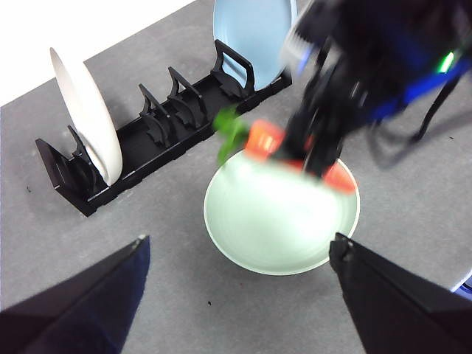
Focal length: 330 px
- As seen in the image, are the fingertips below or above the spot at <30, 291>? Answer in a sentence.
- In the image, the fingertips are above the spot at <30, 291>.
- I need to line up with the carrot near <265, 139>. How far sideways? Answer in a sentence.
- The arm's lateral step to align the jaws with the carrot near <265, 139> is 2.0 cm right.
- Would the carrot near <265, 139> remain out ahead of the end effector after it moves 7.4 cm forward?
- yes
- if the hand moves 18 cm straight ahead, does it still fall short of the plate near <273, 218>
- yes
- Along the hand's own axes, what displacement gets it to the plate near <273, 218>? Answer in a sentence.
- Measured from the fingertips in the end effector's frame, the plate near <273, 218> lies 4.4 cm right, 13.6 cm down and 28.5 cm forward.
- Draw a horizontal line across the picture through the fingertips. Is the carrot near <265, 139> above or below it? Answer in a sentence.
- The carrot near <265, 139> appears above the fingertips in the picture.
